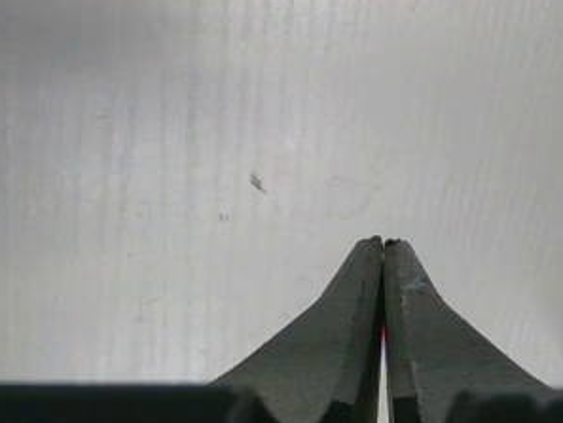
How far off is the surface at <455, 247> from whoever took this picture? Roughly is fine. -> 0.25 metres
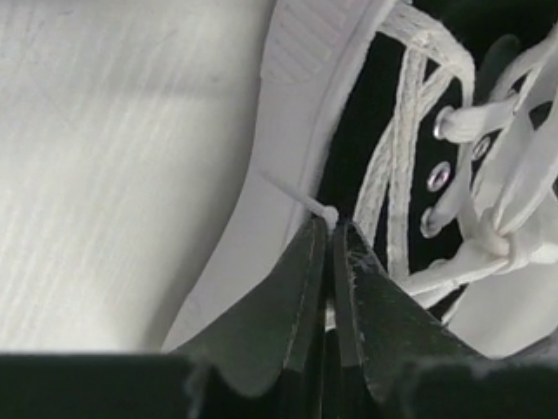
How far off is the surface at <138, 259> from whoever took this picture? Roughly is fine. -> 0.22 metres
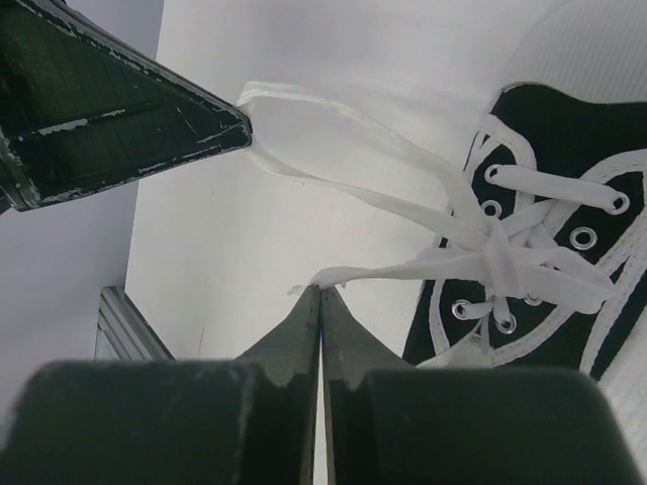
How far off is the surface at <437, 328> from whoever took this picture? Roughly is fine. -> 0.16 metres
